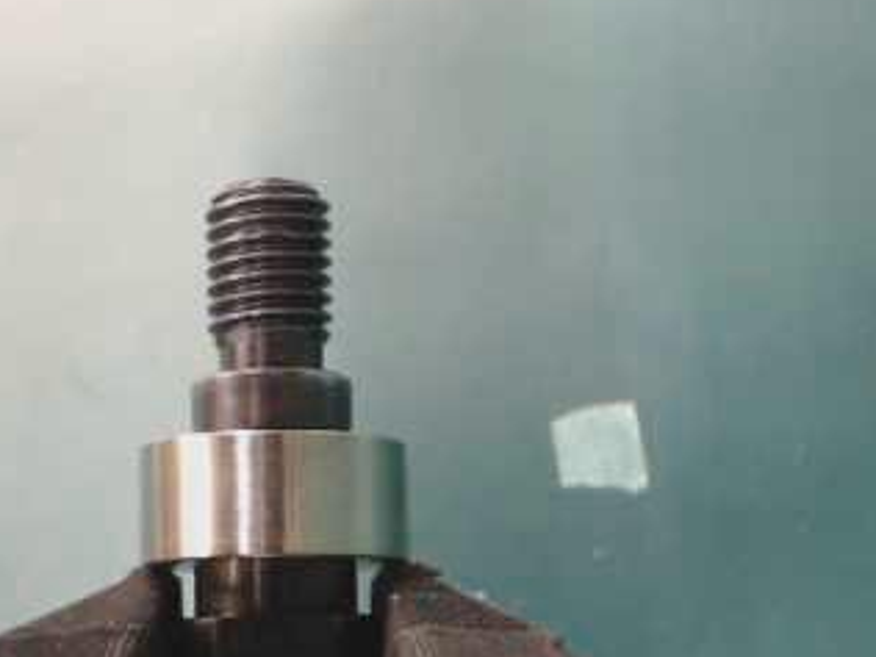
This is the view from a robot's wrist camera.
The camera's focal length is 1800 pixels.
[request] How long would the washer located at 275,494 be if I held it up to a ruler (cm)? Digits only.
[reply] 2.3
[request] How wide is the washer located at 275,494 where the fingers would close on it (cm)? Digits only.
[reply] 1.1
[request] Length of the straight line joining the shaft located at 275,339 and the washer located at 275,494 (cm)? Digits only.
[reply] 1.5
